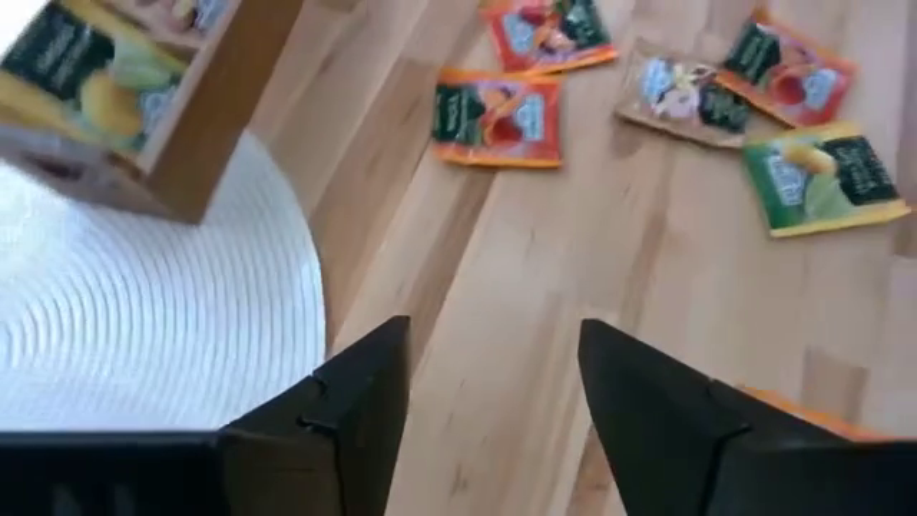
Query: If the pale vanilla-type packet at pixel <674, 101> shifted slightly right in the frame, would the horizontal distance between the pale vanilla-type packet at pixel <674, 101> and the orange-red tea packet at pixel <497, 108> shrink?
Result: No
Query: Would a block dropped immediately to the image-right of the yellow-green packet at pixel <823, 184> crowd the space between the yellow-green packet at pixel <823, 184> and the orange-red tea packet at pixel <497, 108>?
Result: No
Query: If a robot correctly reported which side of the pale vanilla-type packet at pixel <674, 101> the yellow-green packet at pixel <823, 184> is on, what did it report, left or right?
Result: Right
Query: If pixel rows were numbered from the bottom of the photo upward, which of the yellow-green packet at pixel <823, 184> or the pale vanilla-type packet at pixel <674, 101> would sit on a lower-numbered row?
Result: The yellow-green packet
